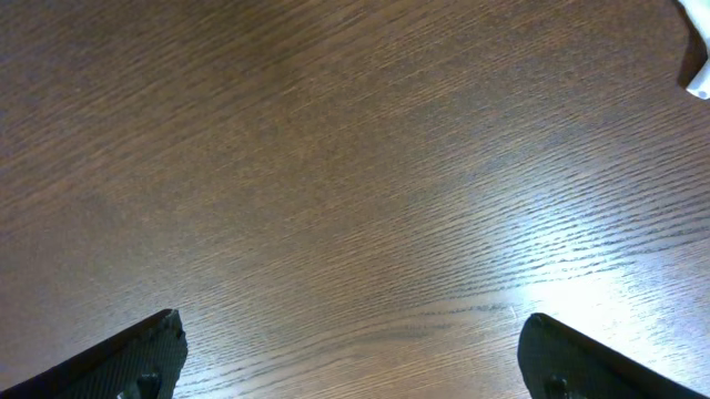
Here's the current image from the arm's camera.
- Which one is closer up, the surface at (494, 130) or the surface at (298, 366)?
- The surface at (494, 130) is nearer the lens.
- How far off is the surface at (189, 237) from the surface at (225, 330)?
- My estimate is 6.9 cm.
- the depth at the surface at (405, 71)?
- 18.1 cm from the camera.
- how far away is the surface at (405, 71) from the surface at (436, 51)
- Around 1.8 cm.
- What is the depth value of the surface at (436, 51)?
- It's 17.7 cm away.
